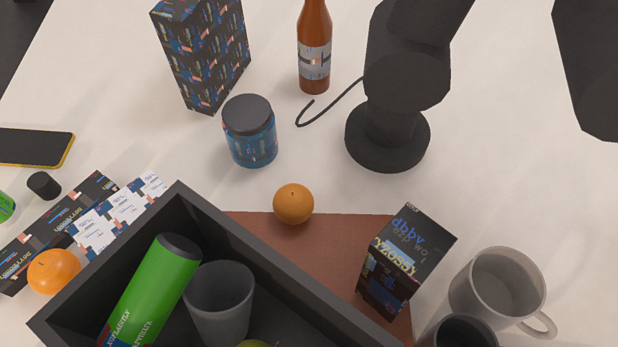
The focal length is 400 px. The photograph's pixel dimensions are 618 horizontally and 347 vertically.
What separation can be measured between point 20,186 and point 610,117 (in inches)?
31.28

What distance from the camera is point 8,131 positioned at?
71.6 centimetres

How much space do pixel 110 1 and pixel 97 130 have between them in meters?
0.380

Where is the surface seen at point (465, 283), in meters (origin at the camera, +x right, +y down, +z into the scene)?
(0.194, 0.137, 0.501)

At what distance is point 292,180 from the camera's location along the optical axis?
2.188ft

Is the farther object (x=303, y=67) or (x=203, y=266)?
(x=303, y=67)

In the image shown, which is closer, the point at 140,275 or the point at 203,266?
the point at 140,275

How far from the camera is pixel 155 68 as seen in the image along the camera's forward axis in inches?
31.75

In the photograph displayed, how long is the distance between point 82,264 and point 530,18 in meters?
0.984

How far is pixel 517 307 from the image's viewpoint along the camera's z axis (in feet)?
1.768

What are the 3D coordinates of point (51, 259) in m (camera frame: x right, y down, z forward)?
(-0.345, 0.115, 0.540)

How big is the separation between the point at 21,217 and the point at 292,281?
1.606ft

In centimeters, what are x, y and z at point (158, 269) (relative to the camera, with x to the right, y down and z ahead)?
(-15.0, 9.6, 40.2)

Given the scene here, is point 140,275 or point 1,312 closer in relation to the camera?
point 140,275

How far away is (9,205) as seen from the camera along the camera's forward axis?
61.5 centimetres

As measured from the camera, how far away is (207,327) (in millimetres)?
434

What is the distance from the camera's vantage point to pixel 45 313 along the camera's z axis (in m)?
0.390

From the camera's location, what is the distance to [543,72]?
79.1 cm

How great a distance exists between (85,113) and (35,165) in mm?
127

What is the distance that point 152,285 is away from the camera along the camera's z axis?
402mm

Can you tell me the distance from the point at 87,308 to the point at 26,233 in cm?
23.4

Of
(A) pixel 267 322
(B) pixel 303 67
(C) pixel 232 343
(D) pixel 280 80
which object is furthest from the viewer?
(D) pixel 280 80

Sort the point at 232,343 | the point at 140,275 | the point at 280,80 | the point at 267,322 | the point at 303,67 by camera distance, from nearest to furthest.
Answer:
1. the point at 140,275
2. the point at 232,343
3. the point at 267,322
4. the point at 303,67
5. the point at 280,80
